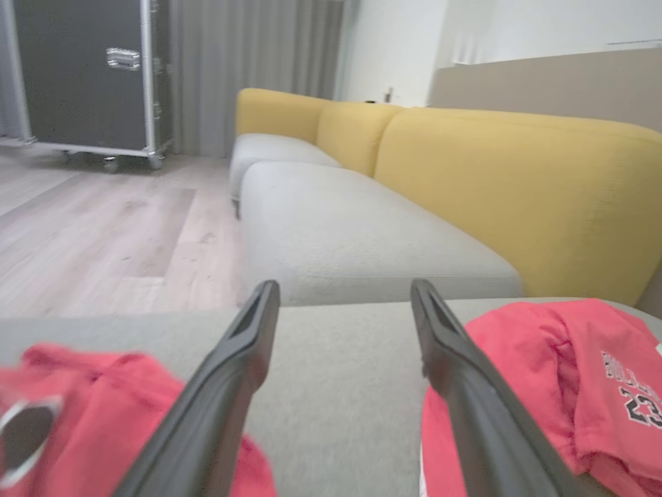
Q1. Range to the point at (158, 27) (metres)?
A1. 2.286 metres

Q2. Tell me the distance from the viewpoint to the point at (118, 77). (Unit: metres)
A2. 2.039 metres

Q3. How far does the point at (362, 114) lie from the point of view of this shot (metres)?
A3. 1.831 metres

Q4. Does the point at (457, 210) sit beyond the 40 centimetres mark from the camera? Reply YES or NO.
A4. YES

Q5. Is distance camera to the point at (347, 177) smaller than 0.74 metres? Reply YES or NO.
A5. NO

